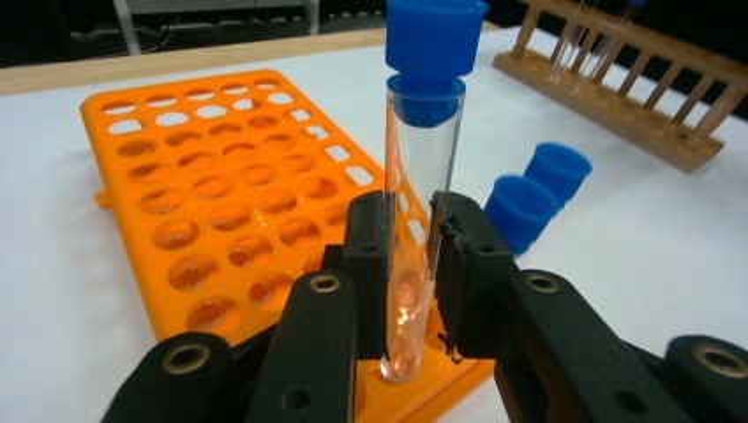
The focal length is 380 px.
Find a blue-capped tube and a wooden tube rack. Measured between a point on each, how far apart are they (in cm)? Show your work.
Blue-capped tube: at (433, 27), depth ≈ 5.7 cm
Wooden tube rack: at (683, 145), depth ≈ 35.1 cm
Offset in the image plane ≈ 27.9 cm
Depth offset = 35.1 - 5.7 = 29.4 cm
Distance = sqrt(offset in the image plane^2 + depth offset^2) = sqrt(27.9^2 + 29.4^2) = 40.5 cm
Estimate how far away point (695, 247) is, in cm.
27.2
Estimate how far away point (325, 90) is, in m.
0.365
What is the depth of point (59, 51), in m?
1.305
